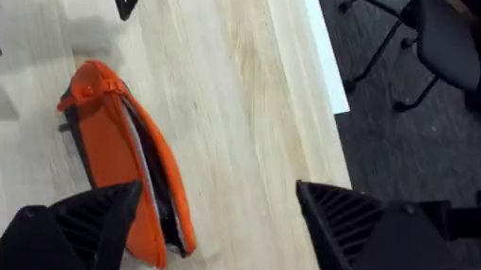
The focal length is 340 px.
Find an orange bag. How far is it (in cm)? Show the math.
Pixel: (120, 142)
Endpoints: (76, 70), (179, 253)
Size in the image = √((179 − 76)² + (253 − 70)²) = 210 px
Actual size ≈ 22.8 cm
Depth = focal length × actual size / size in the image = 340 × 22.8 / 210 = 36.9 cm
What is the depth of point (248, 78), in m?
0.533
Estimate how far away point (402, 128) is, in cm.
226.4
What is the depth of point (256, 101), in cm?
53.2
